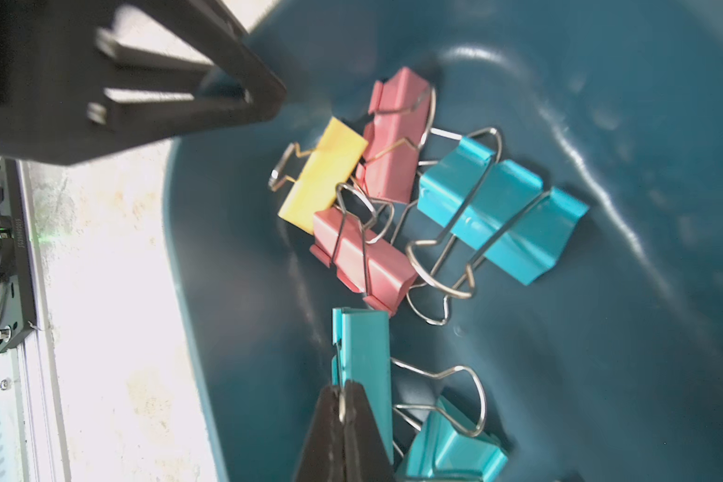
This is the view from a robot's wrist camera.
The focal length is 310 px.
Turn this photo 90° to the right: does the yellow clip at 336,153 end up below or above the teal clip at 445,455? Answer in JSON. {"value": "above"}
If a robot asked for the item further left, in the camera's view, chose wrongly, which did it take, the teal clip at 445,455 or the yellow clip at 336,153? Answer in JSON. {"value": "the teal clip"}
